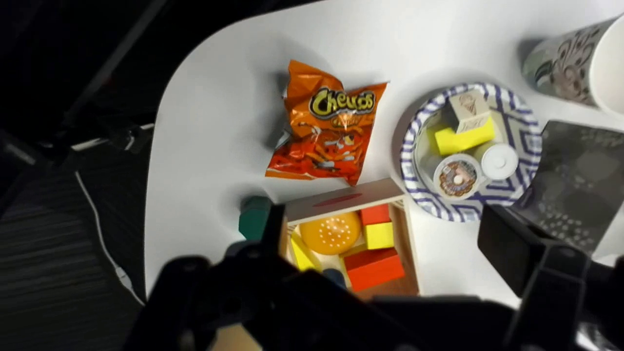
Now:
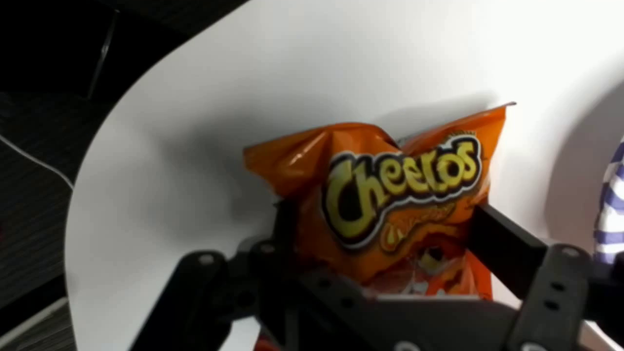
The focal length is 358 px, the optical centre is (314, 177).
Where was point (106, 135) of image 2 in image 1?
[198, 46]
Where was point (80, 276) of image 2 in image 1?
[160, 115]
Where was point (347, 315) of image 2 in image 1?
on the gripper
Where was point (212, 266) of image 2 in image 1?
on the gripper
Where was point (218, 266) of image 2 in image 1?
on the gripper
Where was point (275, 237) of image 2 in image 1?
on the gripper
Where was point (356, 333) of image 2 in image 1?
on the gripper
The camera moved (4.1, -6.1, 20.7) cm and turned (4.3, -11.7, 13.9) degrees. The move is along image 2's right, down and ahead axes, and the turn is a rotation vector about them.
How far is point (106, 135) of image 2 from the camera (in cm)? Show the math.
Same point in image 1: (198, 46)
Lens distortion: small
Corrected for the turn = (198, 46) rotated by (-4.3, 11.7, -13.9) degrees = (253, 102)
Parallax in x = 253 - 106 = 147 px
Pixels from centre = 253 - 314 = -61 px
Depth = (focal length * move right - pixels from centre * move ahead) / parallax = (358 * 4.1 - (-61) * 20.7) / 147 = (1467.8 - (-1262.7)) / 147 = 2730.5 / 147 = 18.6 cm
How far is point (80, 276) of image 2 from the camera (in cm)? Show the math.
Same point in image 1: (160, 115)
Lens distortion: small
Corrected for the turn = (160, 115) rotated by (-4.3, 11.7, -13.9) degrees = (234, 173)
Parallax in x = 234 - 80 = 154 px
Pixels from centre = 234 - 314 = -80 px
Depth = (focal length * move right - pixels from centre * move ahead) / parallax = (358 * 4.1 - (-80) * 20.7) / 154 = (1467.8 - (-1656)) / 154 = 3123.8 / 154 = 20.3 cm
